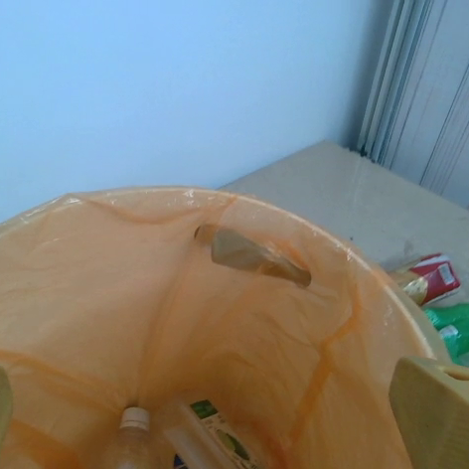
how much to nudge the hand left or right for the green-labelled bottle @ x=223, y=437
Measure in cm. Answer in a sentence.

That's 2.7 cm right.

Tell me how far the end effector's fingertips are from the bin @ x=79, y=299. Measure in cm. Answer in a sentence.

Distance is 22.2 cm.

As the gripper's camera sees it, which way, up or down, to aim at the green-labelled bottle @ x=223, y=437? Answer in a sentence.

Shift down, then it points at the green-labelled bottle @ x=223, y=437.

What's the range from the camera to the green-labelled bottle @ x=223, y=437? Measure in cm. Tell me briefly.

Somewhere near 38.4 cm.

